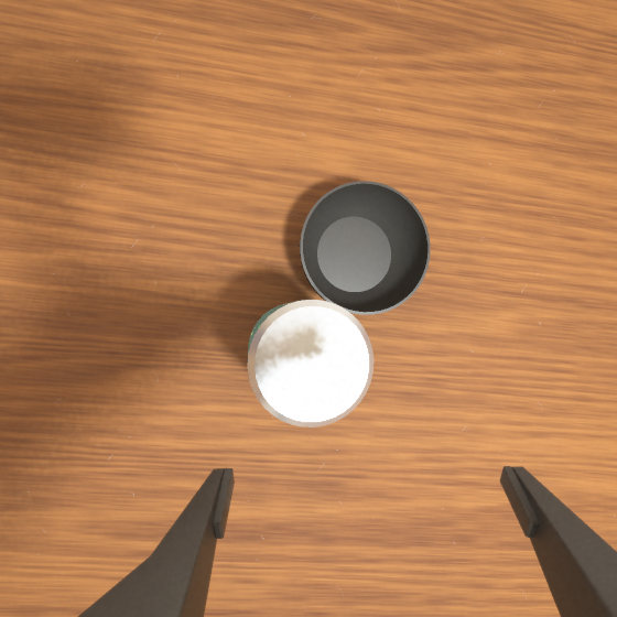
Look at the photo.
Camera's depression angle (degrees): 82 deg
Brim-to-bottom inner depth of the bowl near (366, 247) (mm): 37 mm
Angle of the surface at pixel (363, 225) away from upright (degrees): 89 deg
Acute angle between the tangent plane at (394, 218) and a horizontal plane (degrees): 58 deg
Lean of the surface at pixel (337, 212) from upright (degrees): 41 deg
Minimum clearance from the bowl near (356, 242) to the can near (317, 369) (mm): 5 mm
